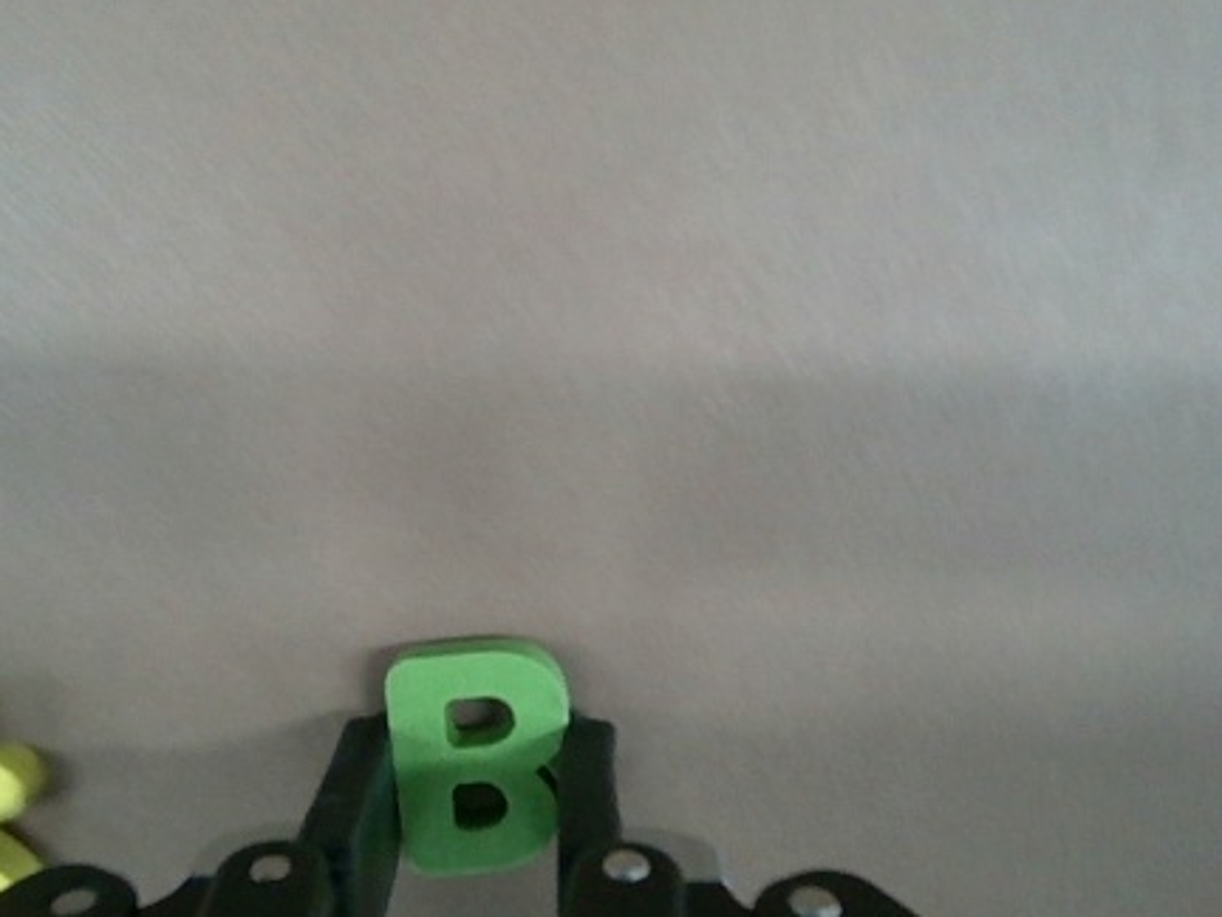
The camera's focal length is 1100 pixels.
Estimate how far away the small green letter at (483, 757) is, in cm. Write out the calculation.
Physical size ≈ 3.3 cm
Opposite edges: (469, 640), (498, 870)
Size in pixels = √((498 − 469)² + (870 − 640)²) = 232 px
Distance = focal length × physical size ÷ size in pixels = 1100 × 3.3 ÷ 232 = 15.6 cm
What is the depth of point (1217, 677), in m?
0.167
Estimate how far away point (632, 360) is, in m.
0.159
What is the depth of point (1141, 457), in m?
0.164
